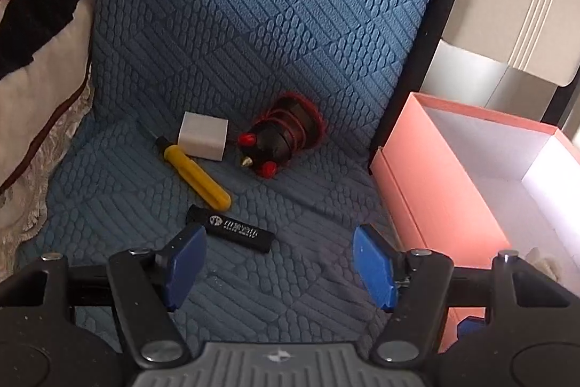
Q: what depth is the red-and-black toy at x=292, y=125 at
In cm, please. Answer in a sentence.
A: The red-and-black toy at x=292, y=125 sits 44.7 centimetres from the camera.
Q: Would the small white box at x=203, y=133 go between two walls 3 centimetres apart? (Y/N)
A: N.
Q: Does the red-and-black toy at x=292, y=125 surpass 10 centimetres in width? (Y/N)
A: N.
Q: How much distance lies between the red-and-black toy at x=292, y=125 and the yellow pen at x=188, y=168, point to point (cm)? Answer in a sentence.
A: Measured in 3D, the distance from the red-and-black toy at x=292, y=125 to the yellow pen at x=188, y=168 is 12.6 centimetres.
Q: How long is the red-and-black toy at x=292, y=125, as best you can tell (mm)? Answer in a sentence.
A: The longest measurement of the red-and-black toy at x=292, y=125 is around 102 millimetres.
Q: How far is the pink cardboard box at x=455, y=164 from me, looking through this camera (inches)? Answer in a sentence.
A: The camera sees the pink cardboard box at x=455, y=164 at a depth of 14.0 inches.
